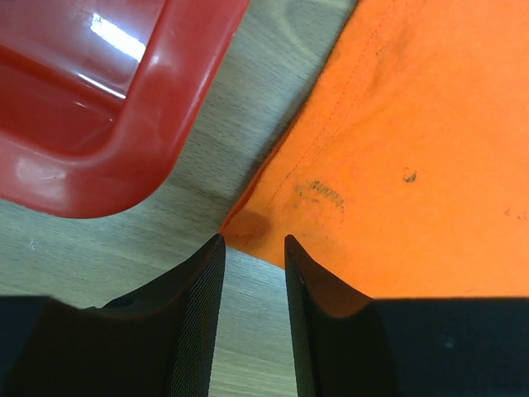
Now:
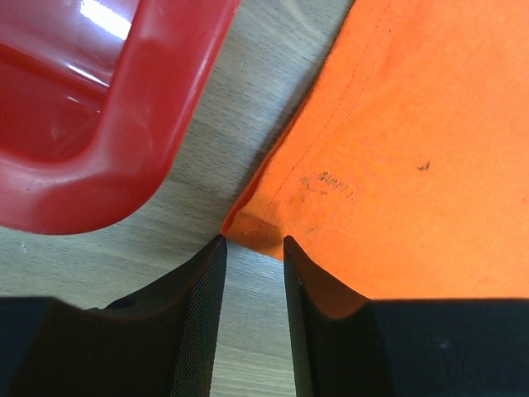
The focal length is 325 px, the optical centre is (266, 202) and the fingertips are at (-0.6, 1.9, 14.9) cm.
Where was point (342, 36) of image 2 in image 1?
[333, 58]
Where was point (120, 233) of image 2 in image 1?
[122, 234]
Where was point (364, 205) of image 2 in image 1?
[353, 213]
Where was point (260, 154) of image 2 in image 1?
[256, 163]
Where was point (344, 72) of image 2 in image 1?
[334, 89]
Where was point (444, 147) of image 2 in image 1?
[429, 161]
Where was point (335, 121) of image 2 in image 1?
[326, 133]
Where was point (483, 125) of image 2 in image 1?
[466, 141]
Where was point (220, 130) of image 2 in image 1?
[219, 139]
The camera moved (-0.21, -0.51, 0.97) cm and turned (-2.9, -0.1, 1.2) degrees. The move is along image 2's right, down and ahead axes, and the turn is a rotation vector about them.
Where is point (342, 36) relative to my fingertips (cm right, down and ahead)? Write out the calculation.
In image 1: (333, 58)
Lens distortion: small
Corrected for the turn = (333, 58) rotated by (2.9, 0.1, -1.2) degrees = (332, 36)
Shift in x = 332 − 342 = -10 px
Pixels from centre = 332 − 266 = 66 px
Depth = (focal length × move right − pixels from centre × move ahead) / shift = (325 × (-0.21) − 66 × 0.97) / (-10) = (-68.25 − 64.02) / (-10) = -132.27 / (-10) = 13.2 cm
Right of the camera = (x − centre x) × depth / focal length = (342 − 266) × 13.2 / 325 = 3.1 cm
Down from the camera = (y − centre y) × depth / focal length = (36 − 202) × 13.2 / 325 = -6.7 cm
From the fingertips = (right, down, depth) − fingertips = (3.1, -6.7, 13.2) − (-0.6, 1.9, 14.9) = (3.7, -8.6, -1.7) cm
Between the fingers? no
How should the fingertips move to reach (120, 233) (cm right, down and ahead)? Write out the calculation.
In image 1: (122, 234)
Lens distortion: small
Corrected for the turn = (122, 234) rotated by (2.9, 0.1, -1.2) degrees = (124, 220)
Shift in y = 220 − 233 = -13 px
Pixels from centre = 220 − 202 = 18 px
Depth = (focal length × move down − pixels from centre × move ahead) / shift = (325 × (-0.51) − 18 × 0.97) / (-13) = (-165.75 − 17.46) / (-13) = -183.21 / (-13) = 14.1 cm
Right of the camera = (x − centre x) × depth / focal length = (120 − 266) × 14.1 / 325 = -6.3 cm
Down from the camera = (y − centre y) × depth / focal length = (233 − 202) × 14.1 / 325 = 1.3 cm
From the fingertips = (right, down, depth) − fingertips = (-6.3, 1.3, 14.1) − (-0.6, 1.9, 14.9) = (-5.7, -0.6, -0.8) cm
Between the fingers? no
